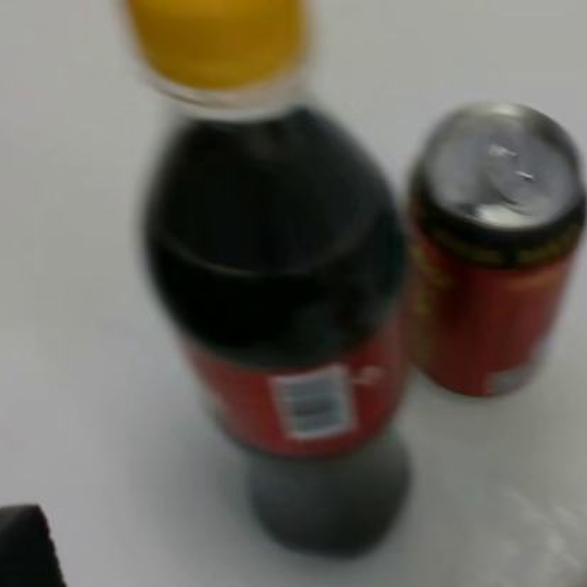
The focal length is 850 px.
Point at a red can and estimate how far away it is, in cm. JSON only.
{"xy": [495, 249], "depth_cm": 24.3}
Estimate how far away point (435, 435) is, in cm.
30.7
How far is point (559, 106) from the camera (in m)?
0.399
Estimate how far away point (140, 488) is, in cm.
29.0
